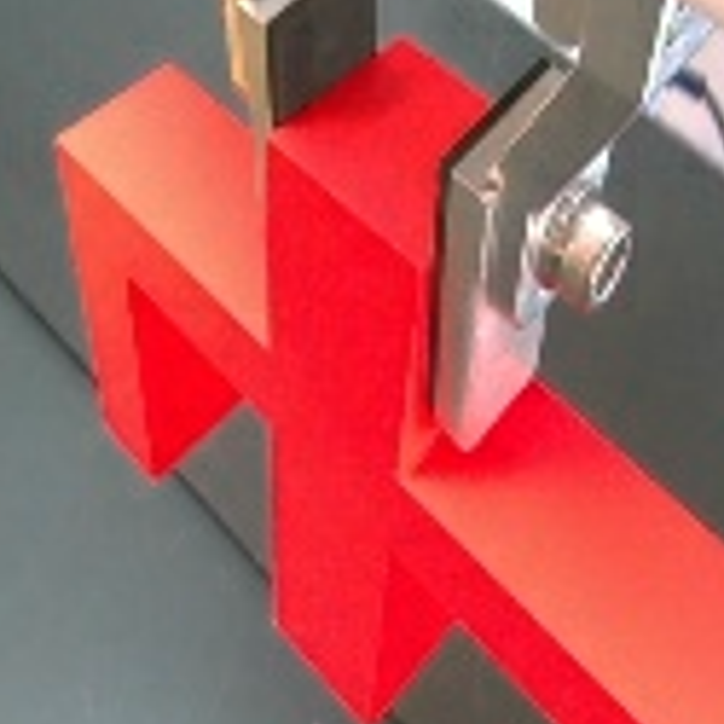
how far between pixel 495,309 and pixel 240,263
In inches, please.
Around 2.4 inches, point to point.
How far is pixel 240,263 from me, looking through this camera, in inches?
Maybe 6.7 inches.
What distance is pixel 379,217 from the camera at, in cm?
It's roughly 12.8 centimeters from the lens.
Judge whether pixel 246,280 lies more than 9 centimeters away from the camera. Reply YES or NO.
YES
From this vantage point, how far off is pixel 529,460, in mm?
Roughly 149 millimeters.
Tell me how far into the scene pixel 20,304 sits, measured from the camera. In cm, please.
Pixel 20,304 sits about 49.0 centimeters away.
